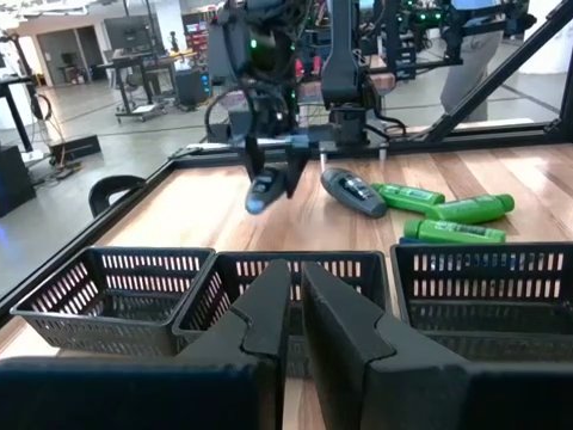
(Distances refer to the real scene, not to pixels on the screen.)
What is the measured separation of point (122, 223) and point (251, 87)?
1.028 feet

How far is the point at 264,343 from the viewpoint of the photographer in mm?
63

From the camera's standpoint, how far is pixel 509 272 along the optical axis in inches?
13.53

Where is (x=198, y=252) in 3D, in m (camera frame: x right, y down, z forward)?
(-0.092, 0.039, 0.396)

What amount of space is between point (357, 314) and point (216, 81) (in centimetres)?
42.6

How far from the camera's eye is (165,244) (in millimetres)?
525

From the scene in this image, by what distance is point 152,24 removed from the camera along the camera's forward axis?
13.688 ft

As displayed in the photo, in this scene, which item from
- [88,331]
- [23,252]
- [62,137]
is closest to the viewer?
[88,331]

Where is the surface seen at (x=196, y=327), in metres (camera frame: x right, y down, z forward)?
(-0.074, 0.092, 0.310)

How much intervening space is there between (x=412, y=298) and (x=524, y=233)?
7.55 inches

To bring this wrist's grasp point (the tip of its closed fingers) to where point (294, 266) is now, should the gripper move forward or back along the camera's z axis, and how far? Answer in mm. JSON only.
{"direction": "forward", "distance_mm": 255}

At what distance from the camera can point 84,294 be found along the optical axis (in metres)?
0.399

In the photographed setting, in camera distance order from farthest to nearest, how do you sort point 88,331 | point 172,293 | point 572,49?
point 572,49, point 172,293, point 88,331

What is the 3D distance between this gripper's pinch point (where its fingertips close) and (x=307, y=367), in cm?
20.7

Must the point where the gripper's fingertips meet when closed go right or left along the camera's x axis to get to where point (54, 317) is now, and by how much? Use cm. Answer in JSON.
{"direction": "left", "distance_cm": 20.3}

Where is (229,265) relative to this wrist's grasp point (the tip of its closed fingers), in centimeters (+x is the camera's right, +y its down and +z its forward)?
(-5.8, 3.0, 26.6)

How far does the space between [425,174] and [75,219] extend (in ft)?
9.224

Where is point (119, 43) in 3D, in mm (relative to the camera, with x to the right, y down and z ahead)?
(-1843, -1894, 4146)

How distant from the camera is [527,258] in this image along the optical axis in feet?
1.109

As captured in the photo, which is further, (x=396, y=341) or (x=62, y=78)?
(x=62, y=78)

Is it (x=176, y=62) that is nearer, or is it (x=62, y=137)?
(x=62, y=137)

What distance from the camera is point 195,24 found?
4235mm

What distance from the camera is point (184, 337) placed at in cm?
28.5

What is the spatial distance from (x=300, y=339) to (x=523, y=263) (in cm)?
20.6

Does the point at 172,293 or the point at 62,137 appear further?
the point at 62,137

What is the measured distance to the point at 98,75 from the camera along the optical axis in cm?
471.1
